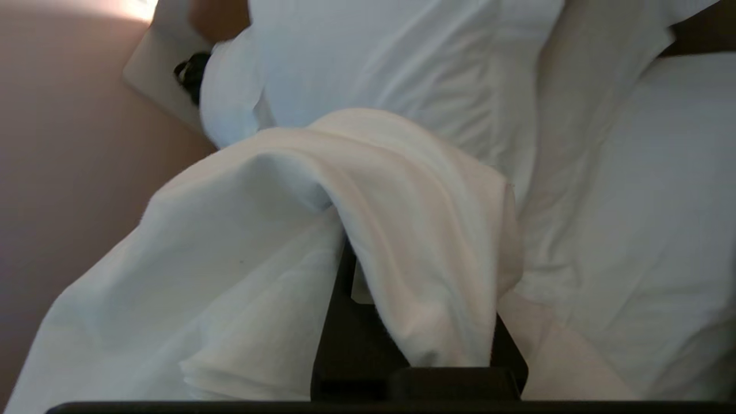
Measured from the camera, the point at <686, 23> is 40.4 centimeters away.
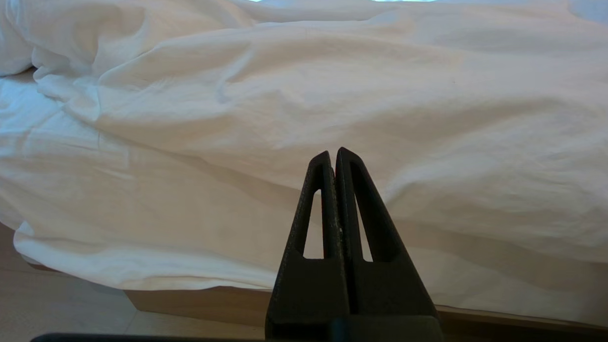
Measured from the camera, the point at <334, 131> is 30.3 centimeters away.
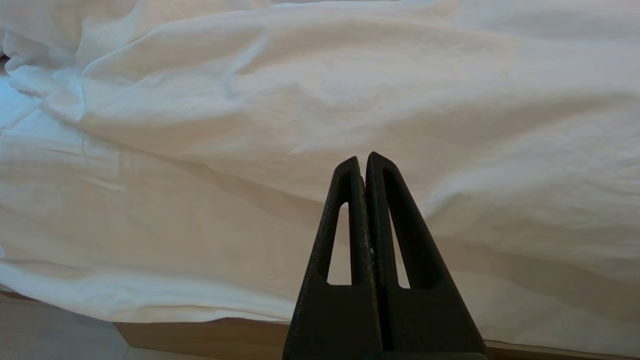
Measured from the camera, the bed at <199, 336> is 68.2 centimeters away.
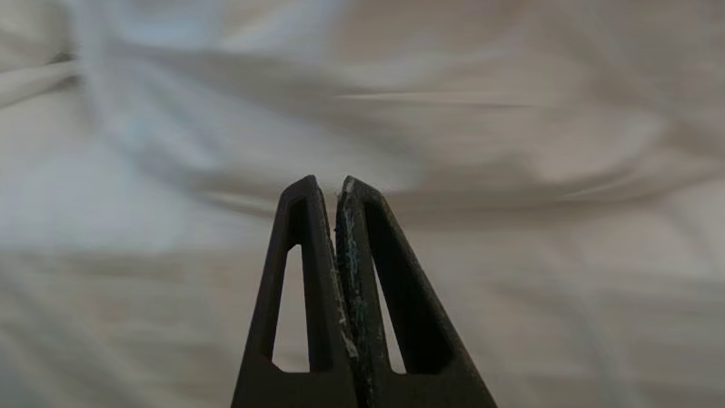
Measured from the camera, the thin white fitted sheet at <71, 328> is 32.8 centimeters away.
